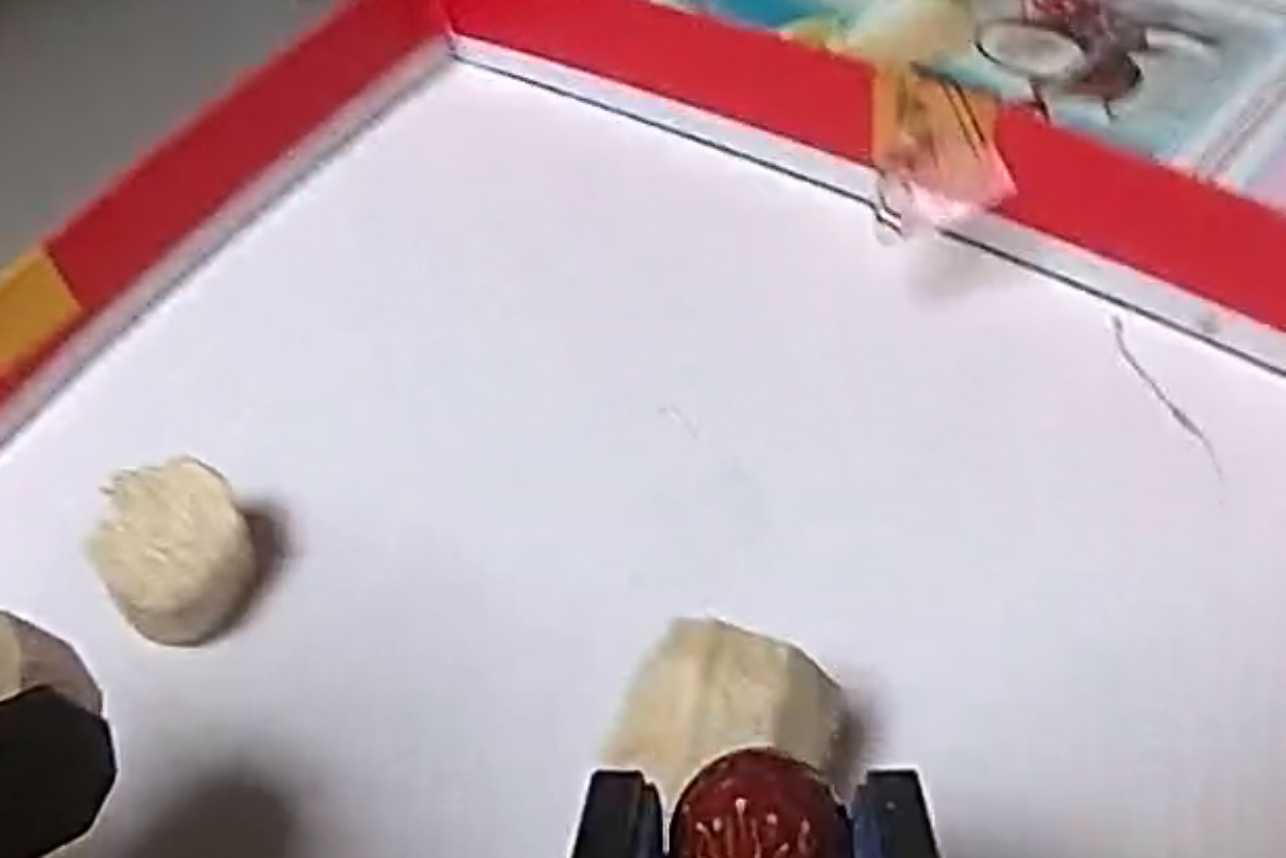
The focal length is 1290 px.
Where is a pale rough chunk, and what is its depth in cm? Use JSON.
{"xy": [716, 689], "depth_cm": 14.8}
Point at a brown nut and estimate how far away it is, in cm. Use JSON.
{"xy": [762, 831], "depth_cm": 11.4}
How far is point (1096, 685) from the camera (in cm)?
17.0
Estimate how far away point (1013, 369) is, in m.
0.207
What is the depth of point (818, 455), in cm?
20.2
